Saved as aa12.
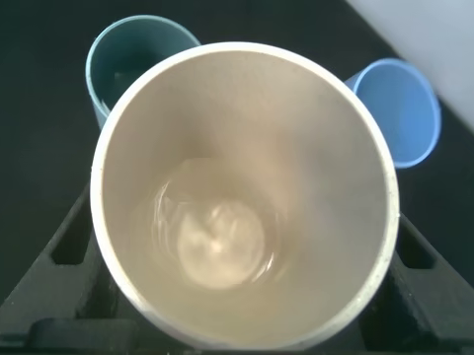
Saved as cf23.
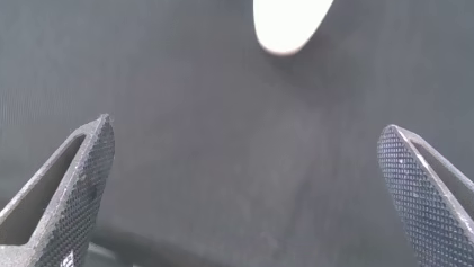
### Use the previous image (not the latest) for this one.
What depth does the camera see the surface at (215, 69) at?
About 89 mm

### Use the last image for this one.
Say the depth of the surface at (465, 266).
About 86 mm

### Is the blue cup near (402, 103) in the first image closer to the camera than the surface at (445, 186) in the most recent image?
No

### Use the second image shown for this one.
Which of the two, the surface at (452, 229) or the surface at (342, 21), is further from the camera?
The surface at (342, 21)

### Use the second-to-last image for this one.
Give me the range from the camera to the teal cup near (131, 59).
About 219 mm

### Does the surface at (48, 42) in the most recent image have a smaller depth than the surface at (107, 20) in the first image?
No

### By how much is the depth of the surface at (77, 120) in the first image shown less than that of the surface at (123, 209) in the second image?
45 mm

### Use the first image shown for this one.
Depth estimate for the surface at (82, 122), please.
About 255 mm

